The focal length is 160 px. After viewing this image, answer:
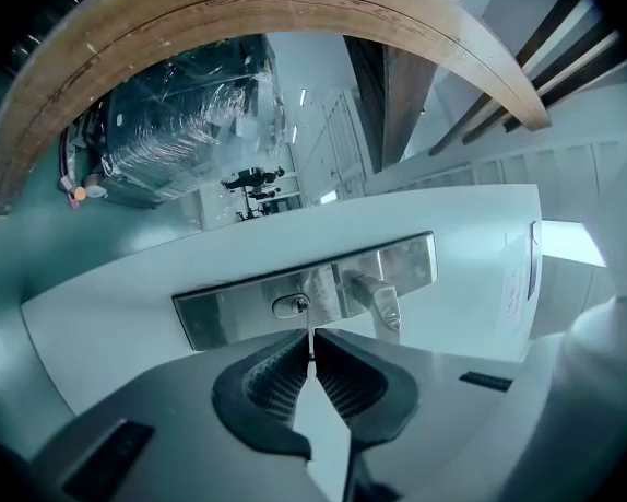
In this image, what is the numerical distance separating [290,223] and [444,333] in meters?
0.326

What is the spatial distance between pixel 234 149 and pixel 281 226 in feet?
2.360

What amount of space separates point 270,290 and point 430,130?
218.5 centimetres

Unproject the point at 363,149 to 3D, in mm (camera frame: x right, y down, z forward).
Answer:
(709, -1440, 2077)

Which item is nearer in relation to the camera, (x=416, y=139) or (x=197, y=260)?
(x=197, y=260)

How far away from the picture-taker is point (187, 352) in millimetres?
155

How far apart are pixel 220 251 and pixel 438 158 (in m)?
1.791

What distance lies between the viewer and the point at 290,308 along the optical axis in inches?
6.35

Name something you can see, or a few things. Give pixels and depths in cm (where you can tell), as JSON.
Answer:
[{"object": "steel lock plate", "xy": [234, 304], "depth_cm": 15.4}, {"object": "lever handle", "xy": [380, 300], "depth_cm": 12.3}, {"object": "thin key", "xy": [309, 335]}]

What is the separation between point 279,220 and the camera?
164mm

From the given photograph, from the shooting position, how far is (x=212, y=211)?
7.225 feet

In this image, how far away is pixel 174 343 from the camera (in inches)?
5.94

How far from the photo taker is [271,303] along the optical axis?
0.160m

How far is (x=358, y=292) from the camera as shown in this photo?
6.17 inches

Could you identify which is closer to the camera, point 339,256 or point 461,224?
point 339,256

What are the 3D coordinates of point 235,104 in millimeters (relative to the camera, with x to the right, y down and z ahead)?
(-276, -525, 439)

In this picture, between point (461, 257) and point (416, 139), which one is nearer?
point (461, 257)

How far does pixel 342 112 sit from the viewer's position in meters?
2.182
